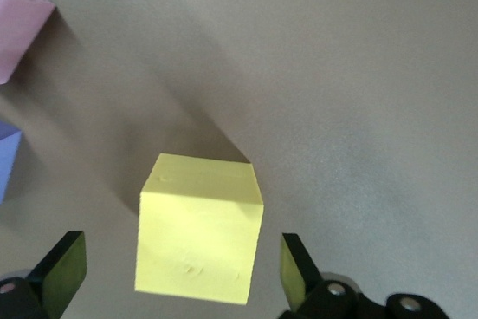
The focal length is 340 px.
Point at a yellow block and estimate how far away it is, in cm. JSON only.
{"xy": [198, 228], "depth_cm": 17.3}
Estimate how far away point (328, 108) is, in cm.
21.5
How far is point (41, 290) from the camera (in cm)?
11.3
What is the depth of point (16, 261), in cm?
25.5
